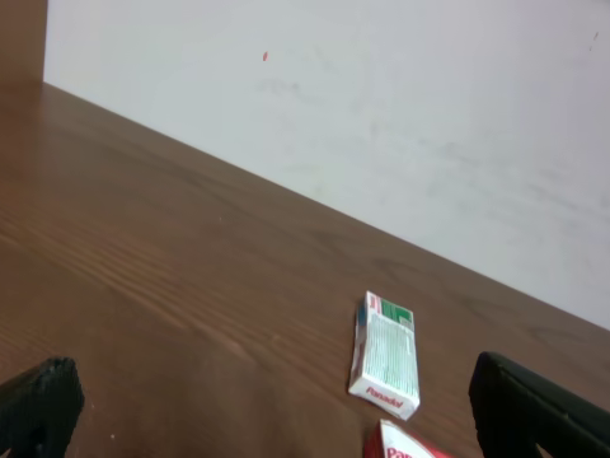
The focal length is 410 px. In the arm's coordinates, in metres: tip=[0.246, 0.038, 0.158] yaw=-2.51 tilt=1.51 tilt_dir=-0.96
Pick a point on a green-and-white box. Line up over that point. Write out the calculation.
Green-and-white box: pixel (385, 367)
Where the gripper would land: below the picture
Error right in the picture: about 0.149 m
Error up in the picture: about 0.163 m
Picture right, in the arm's axes = (cos(yaw), sin(yaw)) = (cos(-2.51), sin(-2.51)) = (-0.807, -0.590)
Picture up, in the arm's axes = (-sin(yaw), cos(yaw)) = (0.590, -0.807)
Move = error right * picture right + error up * picture up = 0.149 * (-0.807, -0.590) + 0.163 * (0.590, -0.807) = (-0.024, -0.219) m
Target = tip + move = (0.246, 0.038) + (-0.024, -0.219) = (0.222, -0.181) m
Distance to move = sqrt((-0.024)^2 + (-0.219)^2) = 0.220 m
Lined up already (within 0.02 m)? 0.220 >= 0.02, so no
